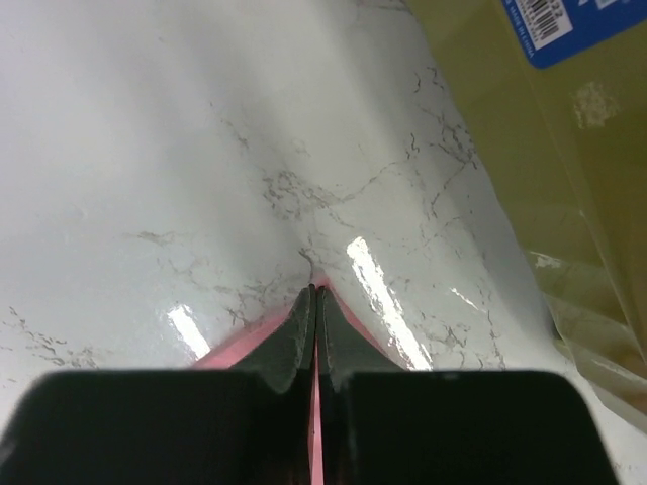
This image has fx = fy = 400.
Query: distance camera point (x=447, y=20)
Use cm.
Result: About 10.1 cm.
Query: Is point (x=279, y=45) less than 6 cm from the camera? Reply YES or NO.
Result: NO.
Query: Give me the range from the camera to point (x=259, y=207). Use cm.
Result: About 14.9 cm.
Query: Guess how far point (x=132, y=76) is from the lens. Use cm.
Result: About 13.9 cm.
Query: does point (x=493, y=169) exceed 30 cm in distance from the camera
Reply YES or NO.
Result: NO.
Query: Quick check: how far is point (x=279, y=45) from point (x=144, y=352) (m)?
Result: About 0.126 m.
